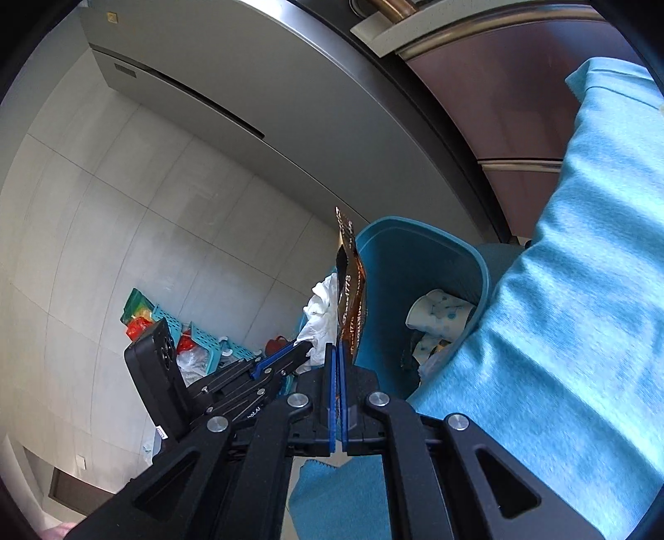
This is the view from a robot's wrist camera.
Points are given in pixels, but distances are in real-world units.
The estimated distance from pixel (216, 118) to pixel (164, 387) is 934 millimetres.
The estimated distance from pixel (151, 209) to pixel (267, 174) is 594 millimetres.
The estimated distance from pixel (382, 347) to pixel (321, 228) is 1110 millimetres.
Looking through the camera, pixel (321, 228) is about 1393 millimetres away.
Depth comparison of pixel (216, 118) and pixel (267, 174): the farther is pixel (267, 174).
